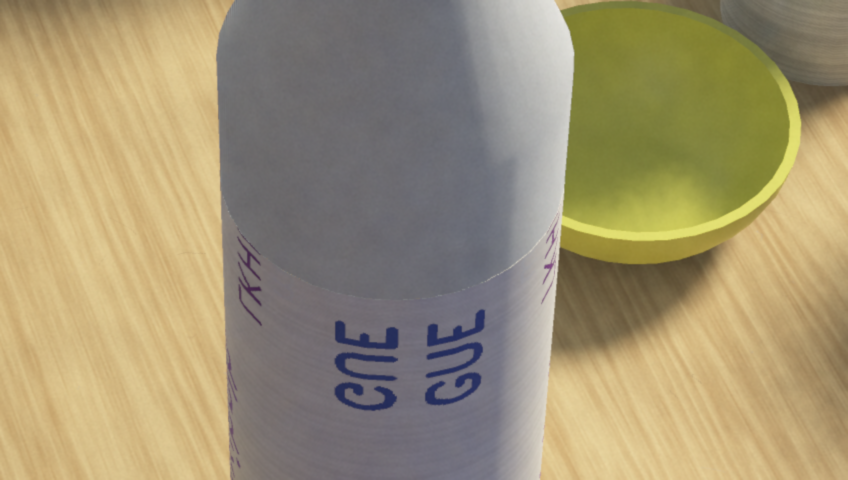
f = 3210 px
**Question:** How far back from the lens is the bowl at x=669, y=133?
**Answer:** Approx. 36.2 inches.

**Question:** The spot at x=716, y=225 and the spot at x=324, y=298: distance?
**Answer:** Approx. 7.9 inches.

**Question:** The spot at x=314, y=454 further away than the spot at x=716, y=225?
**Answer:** Nope.

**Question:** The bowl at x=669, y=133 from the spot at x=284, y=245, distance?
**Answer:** Approx. 10.3 inches.

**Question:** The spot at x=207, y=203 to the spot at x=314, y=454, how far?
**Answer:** Approx. 7.4 inches.

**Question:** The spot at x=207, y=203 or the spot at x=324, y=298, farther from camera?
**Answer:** The spot at x=207, y=203.

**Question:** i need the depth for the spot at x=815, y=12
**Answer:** Approx. 36.0 inches.

